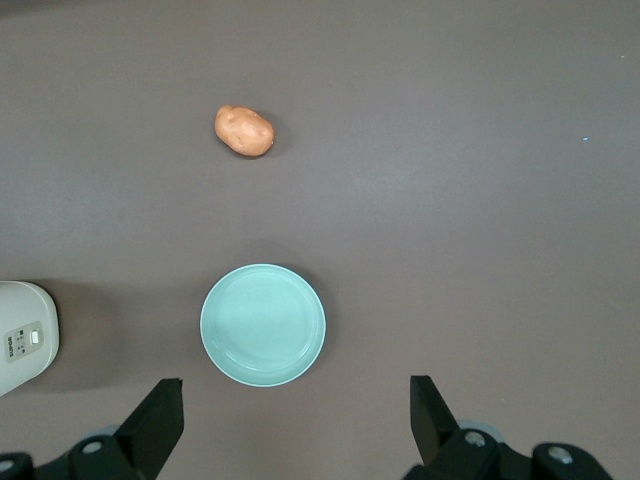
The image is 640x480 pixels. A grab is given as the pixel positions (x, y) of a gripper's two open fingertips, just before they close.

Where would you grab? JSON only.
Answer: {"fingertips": [[229, 154], [260, 109]]}

